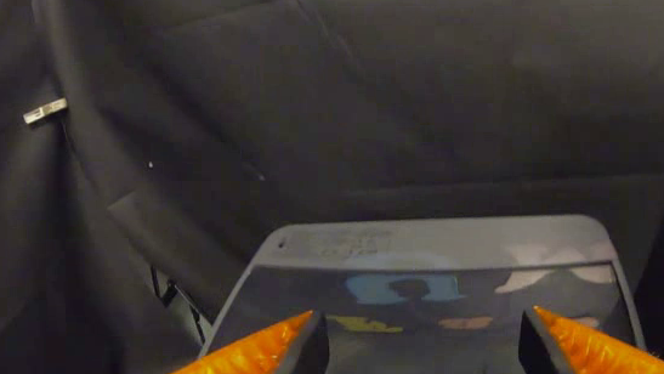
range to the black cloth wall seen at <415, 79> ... 45.0cm.
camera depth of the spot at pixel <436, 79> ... 44.2cm.
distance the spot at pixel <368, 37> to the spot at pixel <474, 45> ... 12.5cm.
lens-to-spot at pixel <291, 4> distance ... 44.4cm.
